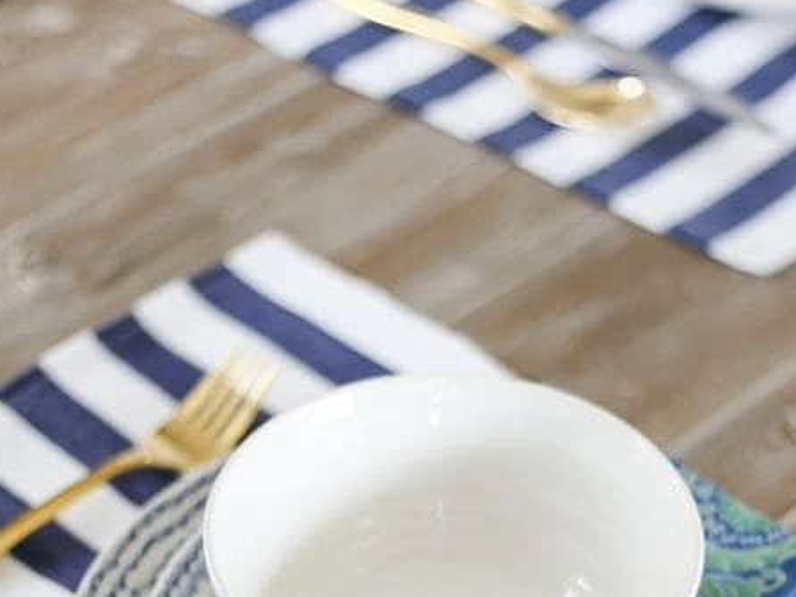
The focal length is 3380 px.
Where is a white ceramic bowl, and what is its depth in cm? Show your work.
Pixel: (453, 571)
Endpoints: (206, 560), (697, 581)
Size in the image = √((697 - 206)² + (581 - 560)²) = 491 px
True size ≈ 16.7 cm
Distance = focal length · true size / size in the image = 3380 · 16.7 / 491 = 115.0 cm
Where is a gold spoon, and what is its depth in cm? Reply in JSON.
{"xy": [532, 82], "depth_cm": 150.3}
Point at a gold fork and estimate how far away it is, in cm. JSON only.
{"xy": [159, 450], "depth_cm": 128.7}
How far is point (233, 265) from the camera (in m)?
1.395
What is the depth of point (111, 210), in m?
1.433
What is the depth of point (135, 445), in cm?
129.9
